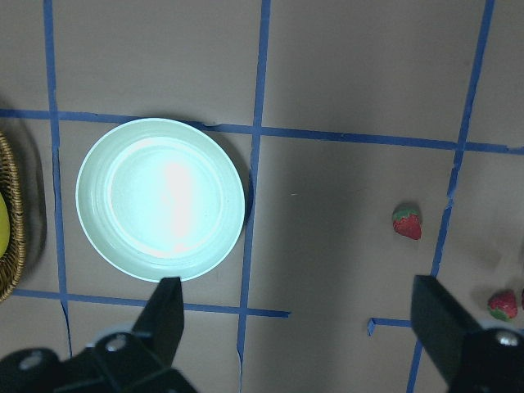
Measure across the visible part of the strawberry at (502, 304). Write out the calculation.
Physical size ≈ 3.6 cm
Endpoints: (502, 291), (502, 320)
Size in the image = 320 - 291 = 29 px
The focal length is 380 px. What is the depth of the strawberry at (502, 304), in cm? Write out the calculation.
Distance from the camera = focal length × physical size / size in the image = 380 × 3.6 / 29 = 47.2 cm
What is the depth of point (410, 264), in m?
0.481
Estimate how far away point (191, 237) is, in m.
0.470
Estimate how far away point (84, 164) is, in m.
0.432
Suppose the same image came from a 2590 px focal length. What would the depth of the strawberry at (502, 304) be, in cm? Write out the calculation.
Distance from the camera = focal length × physical size / size in the image = 2590 × 3.6 / 29 = 321.5 cm
